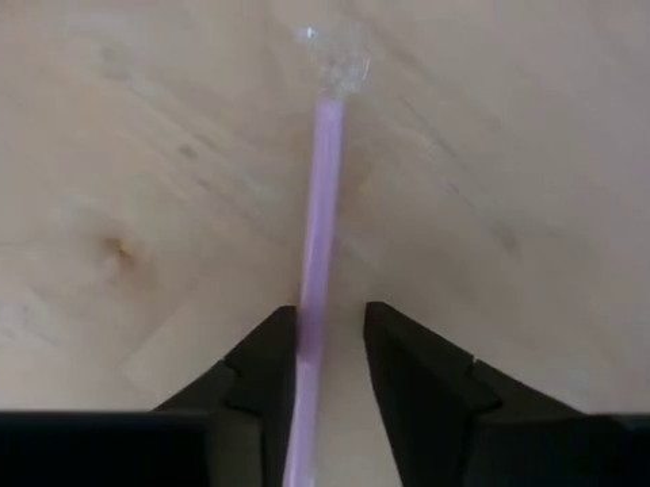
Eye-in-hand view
Prompt: How far is the surface at x=373, y=194 away from the surface at x=317, y=20? Report lengths in m. Answer in a sentence.
Response: That's roughly 0.039 meters.

Prompt: How far is the surface at x=458, y=272 away from the surface at x=363, y=288? Report lengths in m. Answer in a sentence.
Response: That's roughly 0.022 meters.

Prompt: How far is the surface at x=381, y=409 away from the surface at x=68, y=325? Report lengths in m. Answer in a sentence.
Response: That's roughly 0.081 meters.

Prompt: How far off is the surface at x=373, y=194 from whoever took this picture? Report lengths in m. Tell me briefly.
Response: Estimated at 0.100 meters.

Prompt: Looking at this photo, what's the depth of the surface at x=317, y=20? Report lengths in m. Tell me briefly.
Response: About 0.092 meters from the camera.

